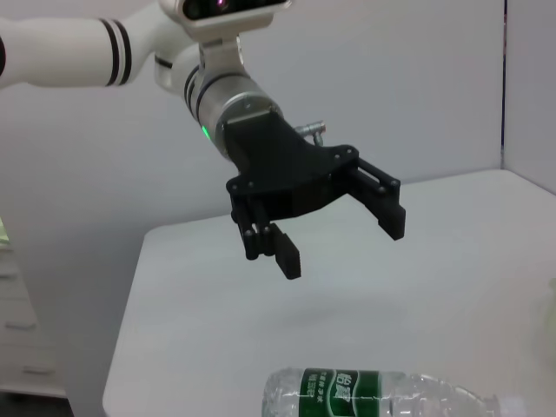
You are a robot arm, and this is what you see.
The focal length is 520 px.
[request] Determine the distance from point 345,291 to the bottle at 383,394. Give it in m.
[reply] About 0.235 m.
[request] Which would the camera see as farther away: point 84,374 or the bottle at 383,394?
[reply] Point 84,374.
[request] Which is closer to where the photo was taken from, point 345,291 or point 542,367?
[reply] Point 542,367.
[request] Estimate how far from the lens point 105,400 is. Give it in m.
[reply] About 0.472 m.
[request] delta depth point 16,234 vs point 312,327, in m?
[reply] About 0.320 m.
